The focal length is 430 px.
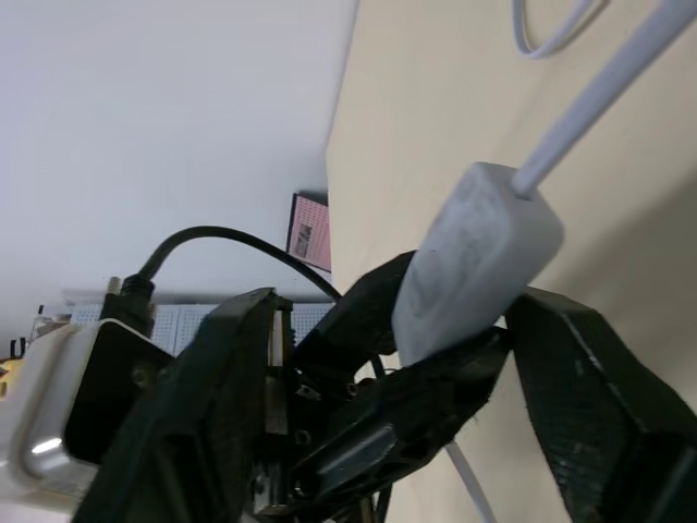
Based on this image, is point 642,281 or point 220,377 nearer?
point 220,377

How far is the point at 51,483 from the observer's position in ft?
0.330

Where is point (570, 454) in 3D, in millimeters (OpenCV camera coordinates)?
(38, 33, 72)

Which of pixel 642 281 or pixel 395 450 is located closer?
pixel 395 450

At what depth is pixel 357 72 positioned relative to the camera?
55.2 centimetres

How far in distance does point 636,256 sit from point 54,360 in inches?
7.22

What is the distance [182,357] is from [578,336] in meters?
0.064

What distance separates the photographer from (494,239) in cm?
7.1

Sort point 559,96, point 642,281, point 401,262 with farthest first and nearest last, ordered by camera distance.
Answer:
1. point 559,96
2. point 642,281
3. point 401,262

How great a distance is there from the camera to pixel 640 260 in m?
0.147

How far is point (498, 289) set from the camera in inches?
3.05

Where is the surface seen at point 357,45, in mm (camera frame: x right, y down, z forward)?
(19, -280, 554)

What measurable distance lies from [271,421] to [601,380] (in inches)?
3.35

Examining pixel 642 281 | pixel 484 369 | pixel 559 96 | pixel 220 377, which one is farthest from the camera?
pixel 559 96

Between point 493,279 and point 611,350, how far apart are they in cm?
2.1

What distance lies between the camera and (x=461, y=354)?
86 millimetres

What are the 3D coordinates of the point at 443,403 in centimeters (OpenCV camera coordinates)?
(2.0, 2.9, 8.6)

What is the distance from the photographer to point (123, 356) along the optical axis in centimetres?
11.8

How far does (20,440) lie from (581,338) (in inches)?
4.76

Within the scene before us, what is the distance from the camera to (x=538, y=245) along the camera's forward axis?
70mm

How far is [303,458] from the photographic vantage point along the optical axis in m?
0.107

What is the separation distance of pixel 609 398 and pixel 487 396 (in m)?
0.029

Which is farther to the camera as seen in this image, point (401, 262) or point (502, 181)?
point (401, 262)
